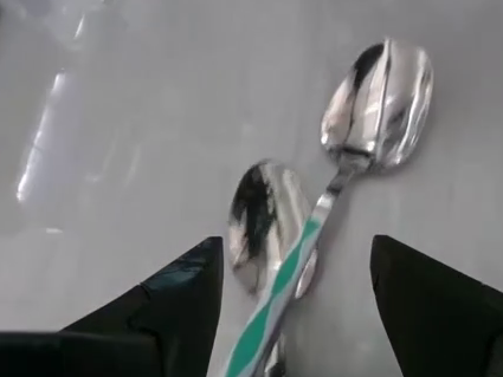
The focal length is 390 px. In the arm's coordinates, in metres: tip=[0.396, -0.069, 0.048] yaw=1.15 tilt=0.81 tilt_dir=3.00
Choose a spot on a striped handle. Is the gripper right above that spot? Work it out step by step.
Striped handle: at (256, 339)
Where the gripper would land: (318, 287)
Error right in the image ≈ -0.023 m
Error up in the image ≈ -0.019 m
Image right, in the arm's axes = (cos(yaw), sin(yaw)) = (cos(1.15), sin(1.15)) = (0.408, 0.913)
Image up, in the arm's axes = (-sin(yaw), cos(yaw)) = (-0.913, 0.408)
Move = error right × image right + error up × image up = -0.023 × (0.408, 0.913) + (-0.019) × (-0.913, 0.408) = (0.008, -0.029) m
Target = tip + move = (0.396, -0.069) + (0.008, -0.029) = (0.404, -0.098) m
Distance to move = √(0.008² + (-0.029)²) = 0.030 m
Lined up (within 0.02 m)? 0.030 ≥ 0.02, so no
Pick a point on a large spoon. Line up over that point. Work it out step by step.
Large spoon: at (374, 118)
Where the gripper would land: (318, 287)
Error right in the image ≈ 0.030 m
Error up in the image ≈ 0.065 m
Image right, in the arm's axes = (cos(yaw), sin(yaw)) = (cos(1.15), sin(1.15)) = (0.408, 0.913)
Image up, in the arm's axes = (-sin(yaw), cos(yaw)) = (-0.913, 0.408)
Move = error right × image right + error up × image up = 0.030 × (0.408, 0.913) + 0.065 × (-0.913, 0.408) = (-0.047, 0.054) m
Target = tip + move = (0.396, -0.069) + (-0.047, 0.054) = (0.349, -0.015) m
Distance to move = √((-0.047)² + 0.054²) = 0.072 m
Lined up to begin with (within 0.02 m)? 0.072 ≥ 0.02, so no
